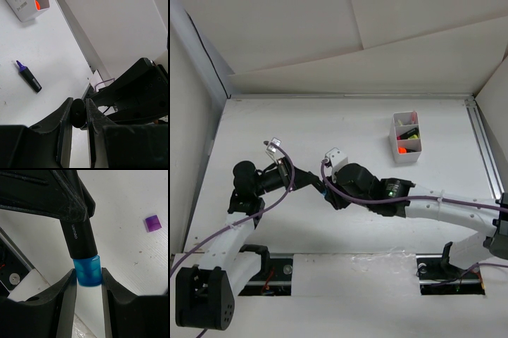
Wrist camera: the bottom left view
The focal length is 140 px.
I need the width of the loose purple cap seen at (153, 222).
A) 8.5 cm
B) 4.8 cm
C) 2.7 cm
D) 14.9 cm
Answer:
C
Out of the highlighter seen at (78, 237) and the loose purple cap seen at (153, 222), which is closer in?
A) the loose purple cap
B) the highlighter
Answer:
B
